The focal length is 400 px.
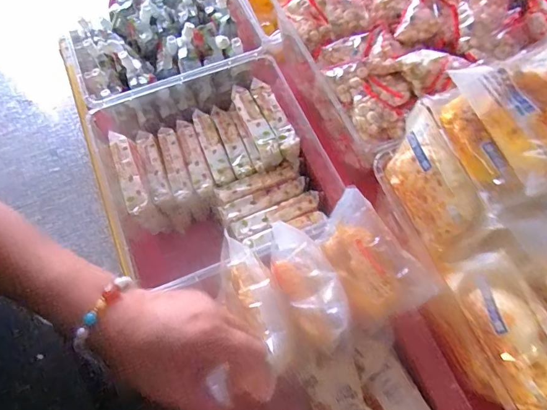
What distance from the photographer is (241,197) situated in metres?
0.62

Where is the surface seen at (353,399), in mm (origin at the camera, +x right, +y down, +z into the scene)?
(99, 242, 504)

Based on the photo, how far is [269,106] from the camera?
2.106ft

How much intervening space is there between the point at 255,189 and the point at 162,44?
1.066 feet

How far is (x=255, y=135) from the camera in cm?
61.6

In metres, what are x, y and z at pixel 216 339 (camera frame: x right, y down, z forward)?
(-0.042, 0.099, 0.298)

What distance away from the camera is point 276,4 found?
1.904ft

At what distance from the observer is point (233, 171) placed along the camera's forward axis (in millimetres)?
630

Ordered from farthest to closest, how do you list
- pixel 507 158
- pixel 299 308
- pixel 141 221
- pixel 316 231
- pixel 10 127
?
pixel 10 127 → pixel 141 221 → pixel 316 231 → pixel 299 308 → pixel 507 158

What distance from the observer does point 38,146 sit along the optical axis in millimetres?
1532

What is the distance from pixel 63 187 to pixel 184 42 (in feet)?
3.40

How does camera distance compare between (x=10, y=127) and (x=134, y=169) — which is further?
(x=10, y=127)

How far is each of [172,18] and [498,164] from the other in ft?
2.05

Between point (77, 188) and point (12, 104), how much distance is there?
0.47 meters

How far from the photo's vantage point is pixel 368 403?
1.646ft

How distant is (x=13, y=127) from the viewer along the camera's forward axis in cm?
154.3

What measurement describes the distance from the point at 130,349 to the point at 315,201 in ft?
1.22

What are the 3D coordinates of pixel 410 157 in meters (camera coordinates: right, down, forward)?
(0.145, -0.051, 0.425)

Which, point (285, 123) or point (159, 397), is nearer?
point (159, 397)

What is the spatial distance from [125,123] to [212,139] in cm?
16.7

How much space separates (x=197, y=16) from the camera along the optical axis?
735mm

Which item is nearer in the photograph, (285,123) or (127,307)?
(127,307)

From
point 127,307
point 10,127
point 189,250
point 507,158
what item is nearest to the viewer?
point 127,307
